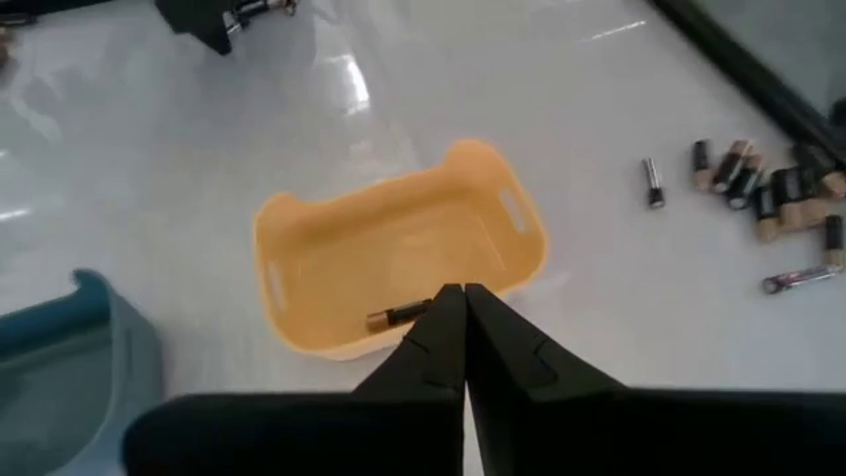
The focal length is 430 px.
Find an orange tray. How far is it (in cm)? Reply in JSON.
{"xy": [360, 253], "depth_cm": 29.5}
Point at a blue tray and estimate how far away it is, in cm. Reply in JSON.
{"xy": [81, 357], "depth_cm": 26.3}
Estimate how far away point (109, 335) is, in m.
0.269
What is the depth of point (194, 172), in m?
0.337
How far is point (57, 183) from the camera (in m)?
0.335
